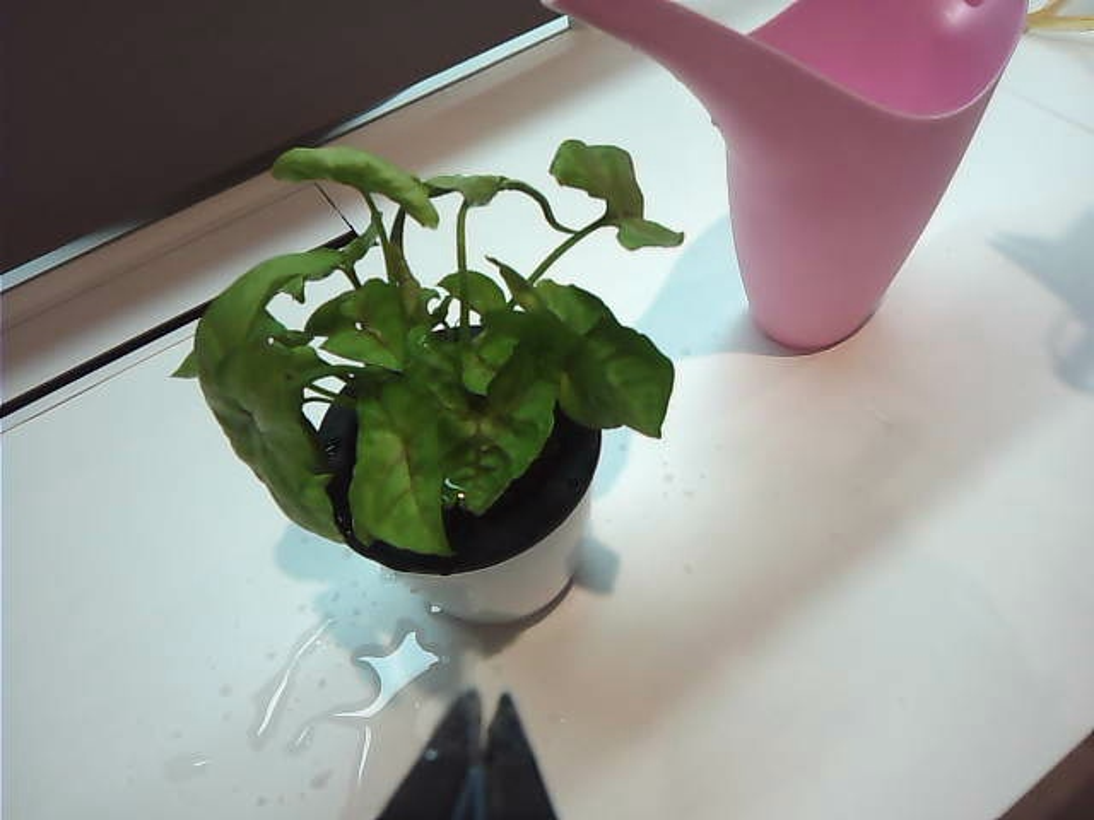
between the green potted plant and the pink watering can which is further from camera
The pink watering can.
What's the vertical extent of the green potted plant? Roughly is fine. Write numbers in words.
Eleven inches.
